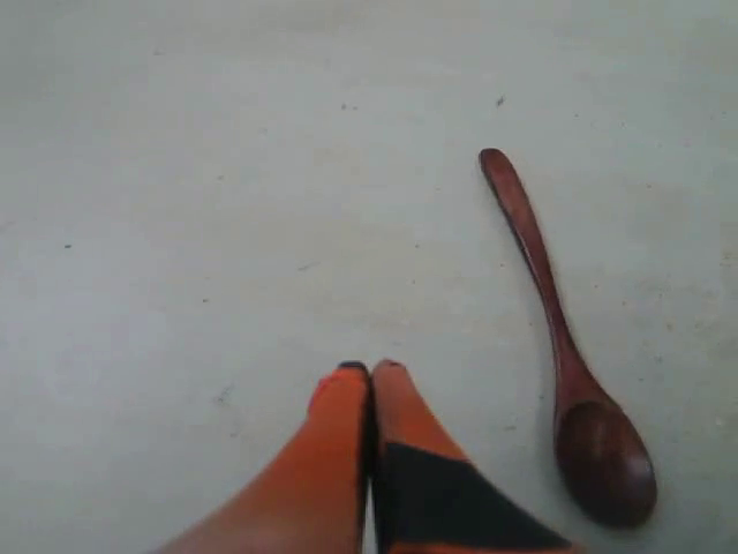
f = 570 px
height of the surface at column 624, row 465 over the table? Around 1.5cm
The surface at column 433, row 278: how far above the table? Around 0.0cm
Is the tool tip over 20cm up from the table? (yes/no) No
